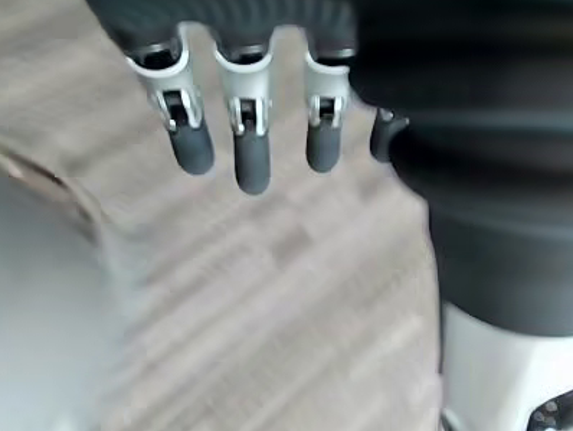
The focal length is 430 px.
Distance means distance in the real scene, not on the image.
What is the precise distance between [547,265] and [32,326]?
0.399 feet

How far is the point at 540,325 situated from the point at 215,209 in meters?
0.591

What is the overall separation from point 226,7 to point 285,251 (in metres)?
0.609

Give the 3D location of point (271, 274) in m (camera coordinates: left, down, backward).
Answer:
(0.023, 0.091, -0.660)

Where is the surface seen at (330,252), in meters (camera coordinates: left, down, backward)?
(-0.072, 0.062, -0.705)

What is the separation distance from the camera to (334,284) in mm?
706

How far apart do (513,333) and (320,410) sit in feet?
2.277

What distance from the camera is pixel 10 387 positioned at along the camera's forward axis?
109mm

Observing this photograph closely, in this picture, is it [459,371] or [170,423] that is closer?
[459,371]

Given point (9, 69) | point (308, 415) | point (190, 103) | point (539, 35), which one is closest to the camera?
point (539, 35)

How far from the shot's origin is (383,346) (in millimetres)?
739

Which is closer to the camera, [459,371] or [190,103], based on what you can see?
[459,371]

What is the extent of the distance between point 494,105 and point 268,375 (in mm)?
656

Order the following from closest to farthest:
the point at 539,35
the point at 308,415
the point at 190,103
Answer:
the point at 539,35 → the point at 190,103 → the point at 308,415

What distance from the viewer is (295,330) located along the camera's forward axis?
2.206ft

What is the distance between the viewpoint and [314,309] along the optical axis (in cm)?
68.8

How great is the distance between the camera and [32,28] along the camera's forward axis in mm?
555

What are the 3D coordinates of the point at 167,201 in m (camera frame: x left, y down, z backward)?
(0.162, -0.018, -0.602)

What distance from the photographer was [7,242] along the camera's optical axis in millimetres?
115

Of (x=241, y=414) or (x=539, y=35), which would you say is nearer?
(x=539, y=35)

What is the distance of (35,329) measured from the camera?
0.118 meters

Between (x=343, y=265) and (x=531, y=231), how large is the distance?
67.2 cm

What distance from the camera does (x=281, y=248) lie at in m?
0.670
